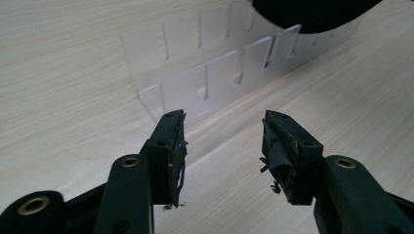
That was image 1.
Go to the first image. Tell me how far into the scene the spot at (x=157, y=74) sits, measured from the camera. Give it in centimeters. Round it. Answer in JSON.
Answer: {"estimate_cm": 22}
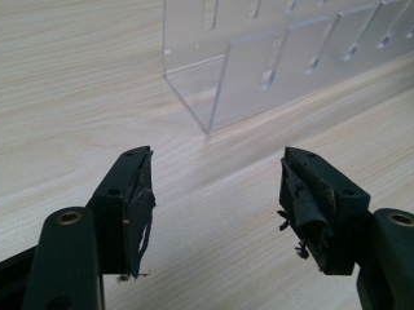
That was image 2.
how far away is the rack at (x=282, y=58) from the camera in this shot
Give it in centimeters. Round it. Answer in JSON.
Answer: {"estimate_cm": 16}
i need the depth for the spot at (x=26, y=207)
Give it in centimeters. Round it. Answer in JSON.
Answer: {"estimate_cm": 14}
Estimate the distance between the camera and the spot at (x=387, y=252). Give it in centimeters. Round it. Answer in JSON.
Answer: {"estimate_cm": 6}
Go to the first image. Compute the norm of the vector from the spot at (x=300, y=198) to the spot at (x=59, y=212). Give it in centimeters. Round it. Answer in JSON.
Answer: {"estimate_cm": 8}
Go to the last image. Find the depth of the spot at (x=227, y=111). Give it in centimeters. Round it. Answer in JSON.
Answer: {"estimate_cm": 17}
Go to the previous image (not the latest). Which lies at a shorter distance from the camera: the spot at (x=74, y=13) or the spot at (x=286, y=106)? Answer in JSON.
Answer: {"estimate": "spot at (x=286, y=106)"}
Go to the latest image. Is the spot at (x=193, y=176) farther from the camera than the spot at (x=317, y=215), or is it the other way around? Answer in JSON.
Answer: {"estimate": "spot at (x=193, y=176)"}
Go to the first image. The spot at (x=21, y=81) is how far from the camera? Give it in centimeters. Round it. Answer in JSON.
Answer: {"estimate_cm": 23}
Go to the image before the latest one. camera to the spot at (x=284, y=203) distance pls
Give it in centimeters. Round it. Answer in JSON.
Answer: {"estimate_cm": 16}
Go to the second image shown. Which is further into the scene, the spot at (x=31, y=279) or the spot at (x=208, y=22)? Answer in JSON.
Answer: {"estimate": "spot at (x=208, y=22)"}
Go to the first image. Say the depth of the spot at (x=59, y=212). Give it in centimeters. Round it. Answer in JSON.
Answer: {"estimate_cm": 6}
